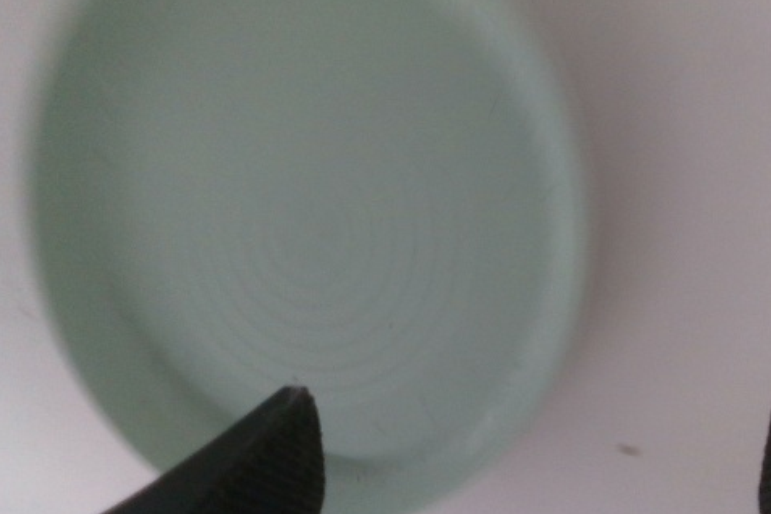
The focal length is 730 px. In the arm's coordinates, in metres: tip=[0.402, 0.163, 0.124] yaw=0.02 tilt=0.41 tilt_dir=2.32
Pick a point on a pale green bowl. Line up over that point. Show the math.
Pale green bowl: pixel (309, 183)
Going straight down, the gripper lands at: (621, 347)
Offset right in the picture ≈ -0.103 m
Offset up in the picture ≈ 0.052 m
Picture right, in the arm's axes = (cos(yaw), sin(yaw)) = (cos(0.02), sin(0.02)) = (1.000, 0.020)
Picture up, in the arm's axes = (-sin(yaw), cos(yaw)) = (-0.020, 1.000)
Move = offset right × picture right + offset up × picture up = -0.103 × (1.000, 0.020) + 0.052 × (-0.020, 1.000) = (-0.104, 0.050) m
Goal = tip + move = (0.402, 0.163) + (-0.104, 0.050) = (0.298, 0.213) m
Length of the move = √((-0.104)² + 0.050²) = 0.115 m
Lined up before the move (within 0.02 m)? 0.115 ≥ 0.02, so no
